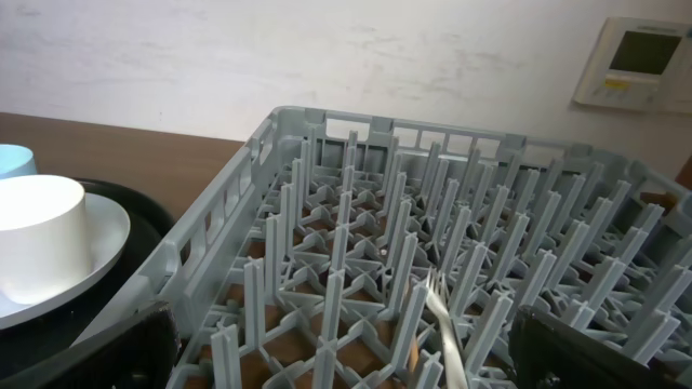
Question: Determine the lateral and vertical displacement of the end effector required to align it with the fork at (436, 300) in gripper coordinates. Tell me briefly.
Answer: It's 8 cm to the right and 14 cm down.

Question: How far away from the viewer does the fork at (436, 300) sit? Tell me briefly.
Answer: Its depth is about 30 cm.

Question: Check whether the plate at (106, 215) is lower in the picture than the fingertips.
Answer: No.

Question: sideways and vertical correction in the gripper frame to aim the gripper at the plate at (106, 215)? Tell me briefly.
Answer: It's 25 cm to the left and 10 cm down.

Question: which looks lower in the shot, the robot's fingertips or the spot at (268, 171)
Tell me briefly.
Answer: In the shot, the robot's fingertips appear lower than the spot at (268, 171).

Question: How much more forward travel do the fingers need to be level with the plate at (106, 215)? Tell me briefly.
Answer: Approximately 25 cm.

